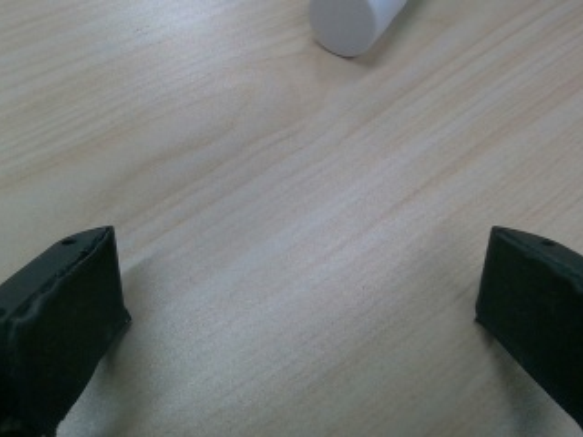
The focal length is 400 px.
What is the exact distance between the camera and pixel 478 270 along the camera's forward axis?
0.112 metres

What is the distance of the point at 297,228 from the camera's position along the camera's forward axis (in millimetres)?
114

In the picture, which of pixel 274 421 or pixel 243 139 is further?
pixel 243 139

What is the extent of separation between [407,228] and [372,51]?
0.238 ft

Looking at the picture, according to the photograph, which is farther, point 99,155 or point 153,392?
point 99,155

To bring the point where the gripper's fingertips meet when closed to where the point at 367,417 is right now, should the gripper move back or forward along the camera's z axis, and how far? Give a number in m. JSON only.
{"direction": "back", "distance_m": 0.021}

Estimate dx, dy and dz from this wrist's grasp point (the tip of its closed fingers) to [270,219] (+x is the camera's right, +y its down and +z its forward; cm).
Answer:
(-0.6, -0.7, 0.1)

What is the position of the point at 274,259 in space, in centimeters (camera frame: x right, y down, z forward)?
(-0.5, 1.1, 10.9)

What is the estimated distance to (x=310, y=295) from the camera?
4.15 inches

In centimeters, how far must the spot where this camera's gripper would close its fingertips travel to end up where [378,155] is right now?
4.1

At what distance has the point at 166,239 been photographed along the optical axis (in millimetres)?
110

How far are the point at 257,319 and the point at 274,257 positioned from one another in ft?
0.058

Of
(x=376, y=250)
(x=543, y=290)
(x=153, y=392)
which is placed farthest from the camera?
(x=376, y=250)

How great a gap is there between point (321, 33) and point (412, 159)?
56 millimetres

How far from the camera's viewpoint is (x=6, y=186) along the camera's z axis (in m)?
0.113

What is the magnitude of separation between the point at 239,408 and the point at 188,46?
0.124m

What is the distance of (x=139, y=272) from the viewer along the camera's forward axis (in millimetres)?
105

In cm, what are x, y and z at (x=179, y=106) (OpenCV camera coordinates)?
(-3.8, -3.8, 13.2)

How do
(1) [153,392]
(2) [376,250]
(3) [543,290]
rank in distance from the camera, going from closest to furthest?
(3) [543,290]
(1) [153,392]
(2) [376,250]

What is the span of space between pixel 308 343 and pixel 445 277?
0.042 m

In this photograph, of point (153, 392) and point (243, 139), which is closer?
point (153, 392)

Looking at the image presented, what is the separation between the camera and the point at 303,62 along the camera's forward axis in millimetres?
144

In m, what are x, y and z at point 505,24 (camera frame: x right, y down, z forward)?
(0.083, -0.076, 0.161)

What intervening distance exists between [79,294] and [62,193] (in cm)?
5.7

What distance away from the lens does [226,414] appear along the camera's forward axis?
9.1 centimetres

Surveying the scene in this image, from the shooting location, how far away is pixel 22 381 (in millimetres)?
55

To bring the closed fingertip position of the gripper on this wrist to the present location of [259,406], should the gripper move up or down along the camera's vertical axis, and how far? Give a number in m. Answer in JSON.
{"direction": "down", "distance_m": 0.037}
